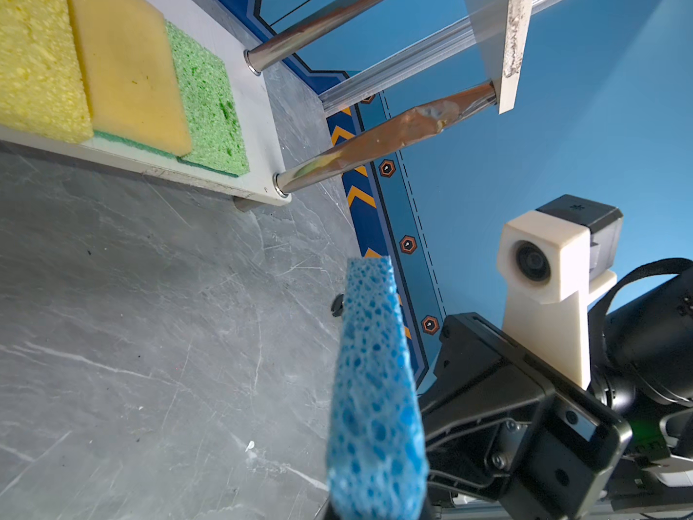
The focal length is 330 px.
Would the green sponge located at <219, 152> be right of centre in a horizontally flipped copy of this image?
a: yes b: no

a

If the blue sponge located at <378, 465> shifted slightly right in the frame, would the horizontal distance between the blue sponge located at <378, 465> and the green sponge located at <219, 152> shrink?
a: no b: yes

a

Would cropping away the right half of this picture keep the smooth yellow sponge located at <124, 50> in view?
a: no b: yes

b

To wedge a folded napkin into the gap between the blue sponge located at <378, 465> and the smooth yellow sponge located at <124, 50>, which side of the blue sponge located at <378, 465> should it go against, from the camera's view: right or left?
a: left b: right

a

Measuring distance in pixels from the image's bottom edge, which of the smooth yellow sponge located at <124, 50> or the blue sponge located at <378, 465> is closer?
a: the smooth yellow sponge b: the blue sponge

b

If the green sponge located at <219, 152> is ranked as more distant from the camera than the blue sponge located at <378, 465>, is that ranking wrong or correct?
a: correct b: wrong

a

